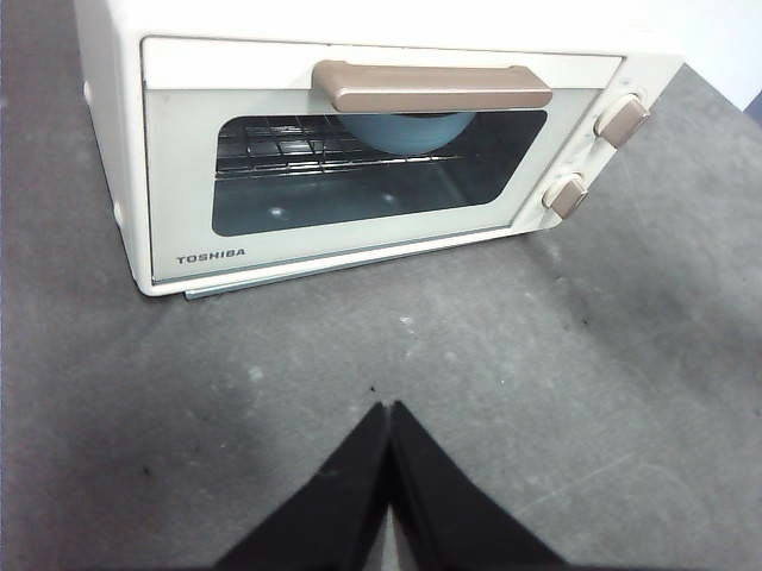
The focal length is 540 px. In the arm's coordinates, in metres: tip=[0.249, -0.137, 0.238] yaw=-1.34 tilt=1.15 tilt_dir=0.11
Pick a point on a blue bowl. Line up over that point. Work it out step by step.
Blue bowl: pixel (419, 133)
Where the gripper would land: below the image
Gap right in the image ≈ 0.035 m
Gap up in the image ≈ 0.251 m
Image right, in the arm's axes = (cos(yaw), sin(yaw)) = (cos(-1.34), sin(-1.34)) = (0.229, -0.973)
Image up, in the arm's axes = (-sin(yaw), cos(yaw)) = (0.973, 0.229)
Move = gap right × image right + gap up × image up = 0.035 × (0.229, -0.973) + 0.251 × (0.973, 0.229) = (0.252, 0.023) m
New position = tip + move = (0.249, -0.137) + (0.252, 0.023) = (0.501, -0.114) m
Distance to move = √(0.252² + 0.023²) = 0.253 m
Lined up to begin with (within 0.02 m)? 0.253 ≥ 0.02, so no
